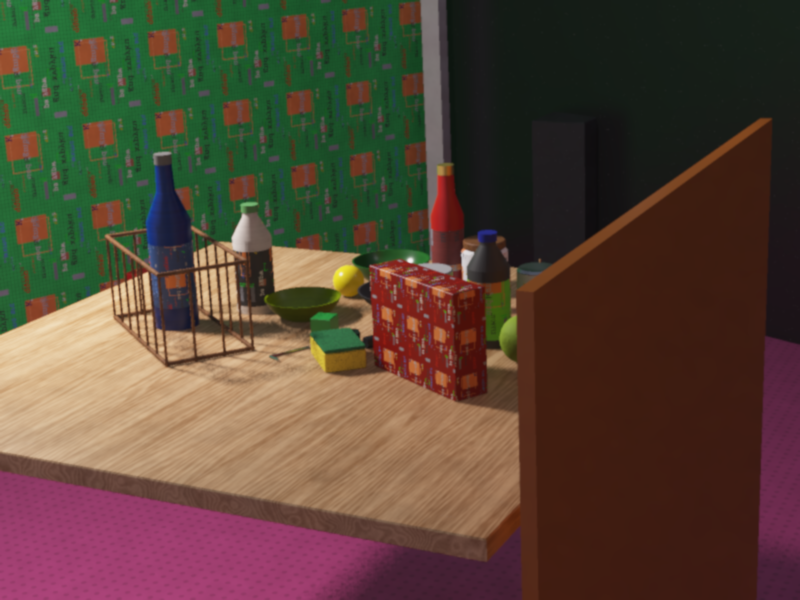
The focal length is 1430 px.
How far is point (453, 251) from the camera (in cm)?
258.1
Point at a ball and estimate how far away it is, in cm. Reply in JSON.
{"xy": [348, 280], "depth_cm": 257.2}
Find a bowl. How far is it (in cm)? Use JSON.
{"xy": [302, 302], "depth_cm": 253.5}
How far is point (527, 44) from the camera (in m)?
5.370
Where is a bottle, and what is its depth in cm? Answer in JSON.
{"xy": [259, 260], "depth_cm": 249.3}
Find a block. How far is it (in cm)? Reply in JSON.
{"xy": [324, 322], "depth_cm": 235.7}
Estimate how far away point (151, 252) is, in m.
2.422
